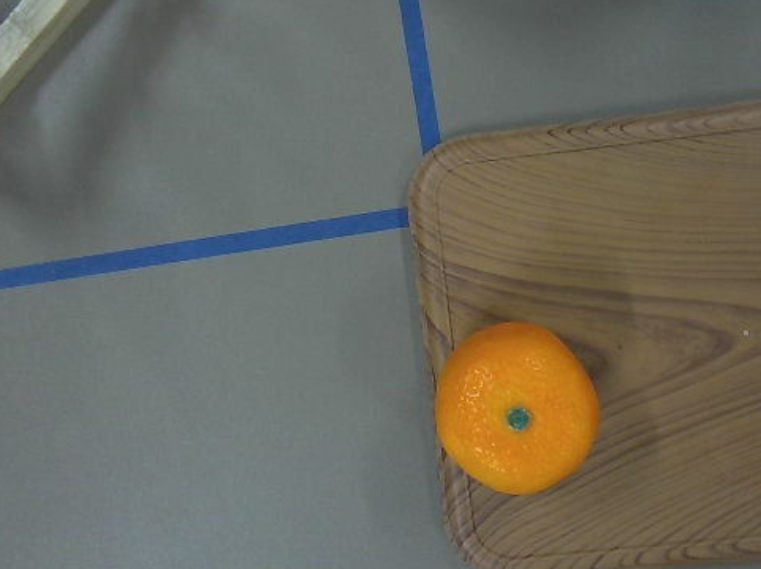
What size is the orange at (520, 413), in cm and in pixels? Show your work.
Real size: about 6.9 cm
Edges: (456, 348), (576, 469)
Apparent size = sqrt((576 - 456)^2 + (469 - 348)^2) = 170 px
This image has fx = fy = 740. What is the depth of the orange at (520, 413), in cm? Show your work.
Distance from the camera = focal length * real size / apparent size = 740 * 6.9 / 170 = 30.0 cm
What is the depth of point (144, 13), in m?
0.373
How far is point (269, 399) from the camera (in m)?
0.364
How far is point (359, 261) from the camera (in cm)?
36.4
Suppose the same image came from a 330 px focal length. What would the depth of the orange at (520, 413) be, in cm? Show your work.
Distance from the camera = focal length * real size / apparent size = 330 * 6.9 / 170 = 13.4 cm
